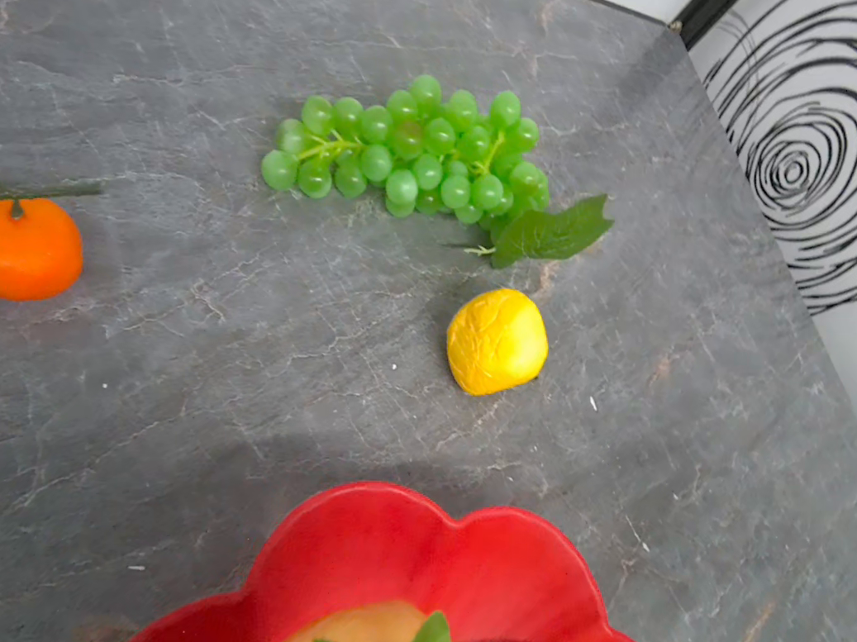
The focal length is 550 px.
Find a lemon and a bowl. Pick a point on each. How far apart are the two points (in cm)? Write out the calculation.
Lemon: pixel (498, 349), depth ~ 28.6 cm
Bowl: pixel (366, 544), depth ~ 22.2 cm
Gap in the image plane ~ 9.9 cm
Depth gap = 28.6 - 22.2 = 6.4 cm
Distance = sqrt(gap in the image plane**2 + depth gap**2) = sqrt(9.9**2 + 6.4**2) = 11.8 cm
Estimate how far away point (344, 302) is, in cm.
30.2
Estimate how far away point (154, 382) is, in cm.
24.3
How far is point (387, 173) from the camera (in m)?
0.311
